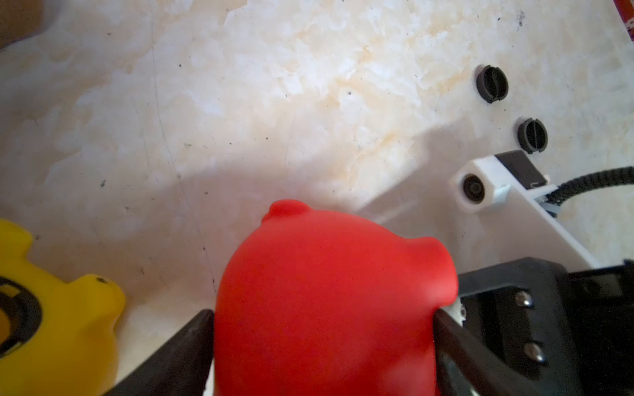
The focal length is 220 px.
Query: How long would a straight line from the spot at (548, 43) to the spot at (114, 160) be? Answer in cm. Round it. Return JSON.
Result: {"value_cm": 45}
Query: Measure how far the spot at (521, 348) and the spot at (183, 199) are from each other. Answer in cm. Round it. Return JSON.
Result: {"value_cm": 20}
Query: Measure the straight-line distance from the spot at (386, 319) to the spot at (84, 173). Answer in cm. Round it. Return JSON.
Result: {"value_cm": 18}
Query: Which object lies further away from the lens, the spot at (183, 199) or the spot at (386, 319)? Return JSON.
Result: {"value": "spot at (183, 199)"}
